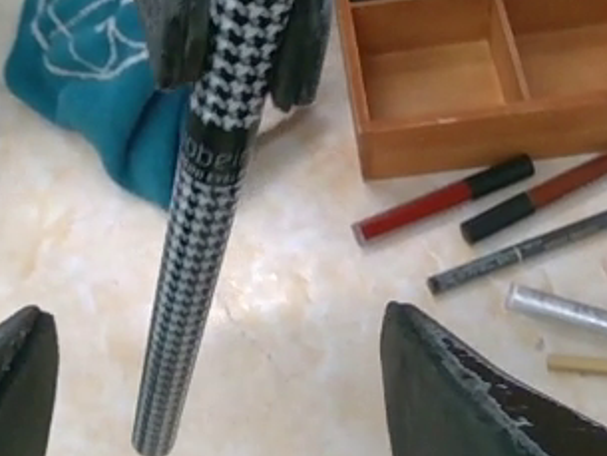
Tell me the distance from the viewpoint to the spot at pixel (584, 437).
It's 9.4 cm away.

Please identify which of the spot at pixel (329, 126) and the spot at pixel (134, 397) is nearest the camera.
The spot at pixel (134, 397), by the look of it.

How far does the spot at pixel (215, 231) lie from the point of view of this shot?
That's 12.4 cm.

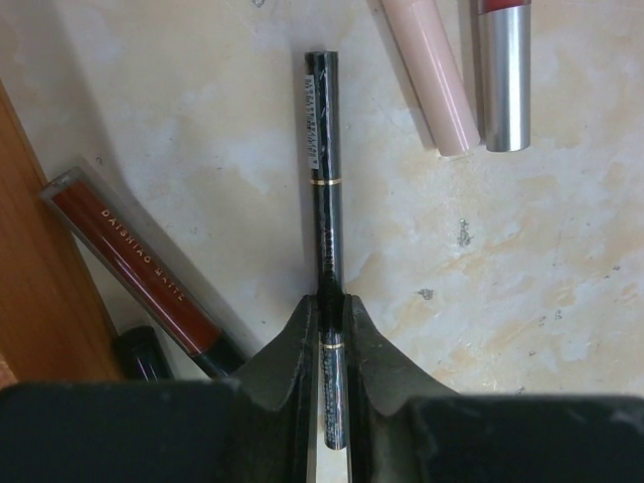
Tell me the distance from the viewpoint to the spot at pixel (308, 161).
It's 13.5 cm away.

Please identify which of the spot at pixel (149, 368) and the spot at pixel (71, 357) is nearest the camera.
The spot at pixel (71, 357), by the look of it.

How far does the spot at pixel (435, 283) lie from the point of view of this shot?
That's 15.7 cm.

